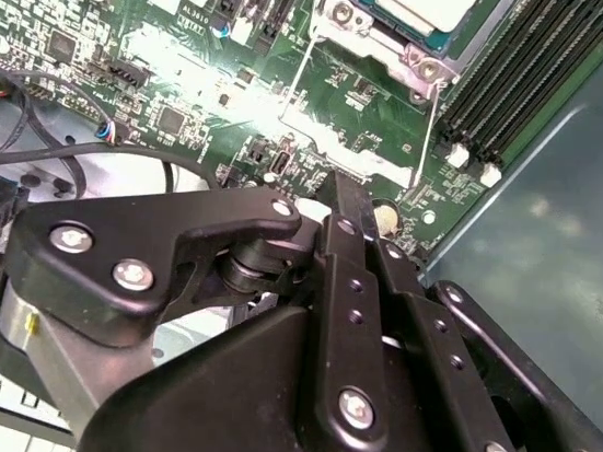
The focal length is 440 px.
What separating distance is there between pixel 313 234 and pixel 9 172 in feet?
0.721

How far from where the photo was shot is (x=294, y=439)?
6.2 centimetres

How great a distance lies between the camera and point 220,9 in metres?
0.180

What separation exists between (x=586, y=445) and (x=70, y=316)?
0.098 metres

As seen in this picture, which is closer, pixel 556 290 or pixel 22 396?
pixel 556 290

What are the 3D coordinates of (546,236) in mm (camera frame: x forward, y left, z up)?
(182, -104, -5)

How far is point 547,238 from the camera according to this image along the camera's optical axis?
18.2 centimetres

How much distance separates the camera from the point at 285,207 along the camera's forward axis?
11.6 cm

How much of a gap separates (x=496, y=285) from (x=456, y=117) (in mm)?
82

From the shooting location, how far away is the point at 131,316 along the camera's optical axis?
6.6 centimetres

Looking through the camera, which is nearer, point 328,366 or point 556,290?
point 328,366

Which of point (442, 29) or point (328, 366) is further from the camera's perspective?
point (442, 29)

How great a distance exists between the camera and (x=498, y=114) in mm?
208

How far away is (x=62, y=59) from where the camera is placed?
211 millimetres

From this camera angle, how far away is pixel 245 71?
0.684 feet

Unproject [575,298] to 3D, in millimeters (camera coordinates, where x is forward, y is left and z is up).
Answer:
(155, -100, -26)

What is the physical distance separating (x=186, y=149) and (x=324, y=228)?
0.138 m

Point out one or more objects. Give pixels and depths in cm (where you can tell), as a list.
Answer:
- thin wire socket lever [432, 117]
- green motherboard [234, 105]: 21.8 cm
